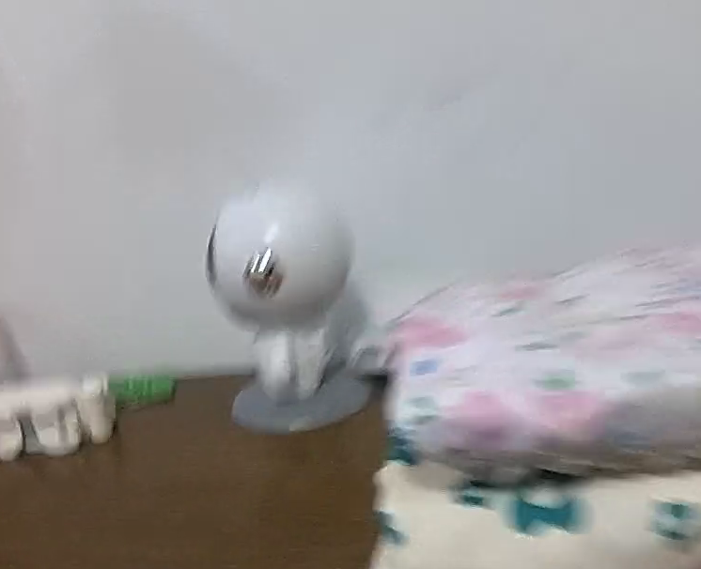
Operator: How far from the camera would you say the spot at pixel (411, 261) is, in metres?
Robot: Depth: 0.433 metres.
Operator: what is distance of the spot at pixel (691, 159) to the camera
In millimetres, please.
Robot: That's 388 millimetres.
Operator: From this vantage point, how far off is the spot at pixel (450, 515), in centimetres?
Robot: The spot at pixel (450, 515) sits about 20.5 centimetres away.
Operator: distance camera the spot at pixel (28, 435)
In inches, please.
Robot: The spot at pixel (28, 435) sits about 16.8 inches away.
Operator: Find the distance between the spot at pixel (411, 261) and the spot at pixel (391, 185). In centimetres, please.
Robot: I'd say 4.9 centimetres.
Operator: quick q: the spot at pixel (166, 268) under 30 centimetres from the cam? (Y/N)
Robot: N
